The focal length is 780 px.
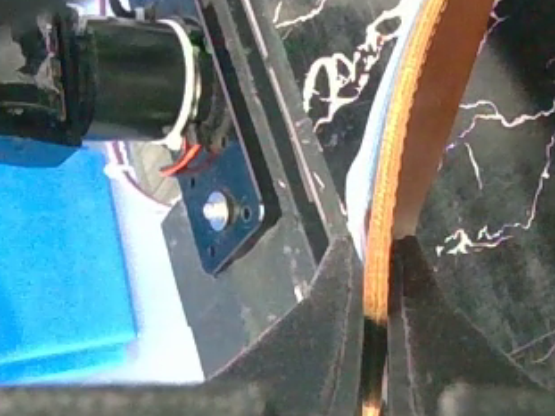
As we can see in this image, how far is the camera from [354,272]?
120mm

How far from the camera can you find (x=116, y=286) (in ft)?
1.659

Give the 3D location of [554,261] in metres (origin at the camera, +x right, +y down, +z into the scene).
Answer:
(0.084, 0.016, 0.227)

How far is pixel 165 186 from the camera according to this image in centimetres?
45.8

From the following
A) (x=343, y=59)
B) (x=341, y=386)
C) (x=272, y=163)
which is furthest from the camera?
(x=272, y=163)

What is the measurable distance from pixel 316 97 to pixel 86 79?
112 mm

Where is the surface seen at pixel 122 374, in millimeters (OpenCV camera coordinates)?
(-96, 105, 521)

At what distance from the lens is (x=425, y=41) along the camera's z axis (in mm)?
120

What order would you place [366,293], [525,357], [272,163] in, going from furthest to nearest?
[272,163]
[525,357]
[366,293]

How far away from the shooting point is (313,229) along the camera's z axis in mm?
347

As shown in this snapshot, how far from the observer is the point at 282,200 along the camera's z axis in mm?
361

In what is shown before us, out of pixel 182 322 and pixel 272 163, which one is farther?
pixel 182 322

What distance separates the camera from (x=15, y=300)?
469mm

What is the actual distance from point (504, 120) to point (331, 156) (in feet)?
0.309

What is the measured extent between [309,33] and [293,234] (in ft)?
0.298

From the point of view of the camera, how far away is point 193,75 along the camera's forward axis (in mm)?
390

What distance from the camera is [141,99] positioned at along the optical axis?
0.383 metres

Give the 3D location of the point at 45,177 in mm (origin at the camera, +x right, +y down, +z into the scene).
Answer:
(-142, -20, 506)

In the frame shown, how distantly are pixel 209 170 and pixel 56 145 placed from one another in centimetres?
7.7

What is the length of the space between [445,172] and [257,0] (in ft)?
0.489

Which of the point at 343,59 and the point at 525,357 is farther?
the point at 343,59

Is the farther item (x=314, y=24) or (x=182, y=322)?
(x=182, y=322)

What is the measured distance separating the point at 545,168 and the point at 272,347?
0.528 ft
